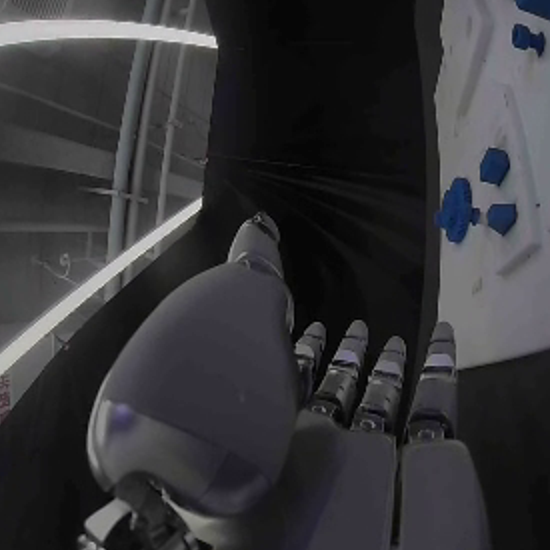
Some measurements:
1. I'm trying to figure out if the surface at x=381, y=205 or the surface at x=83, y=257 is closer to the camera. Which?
The surface at x=381, y=205 is the nearer one.
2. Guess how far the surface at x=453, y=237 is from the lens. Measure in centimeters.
27.1 centimeters, roughly.
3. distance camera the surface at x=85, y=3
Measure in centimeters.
The surface at x=85, y=3 sits about 154.3 centimeters away.
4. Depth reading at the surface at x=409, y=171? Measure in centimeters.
The camera is 106.9 centimeters from the surface at x=409, y=171.
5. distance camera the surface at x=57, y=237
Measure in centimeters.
Close to 200.6 centimeters.
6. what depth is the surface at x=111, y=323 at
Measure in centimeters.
I'd estimate 98.8 centimeters.
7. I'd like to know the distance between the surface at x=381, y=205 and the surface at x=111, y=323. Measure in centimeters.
123.3 centimeters or so.
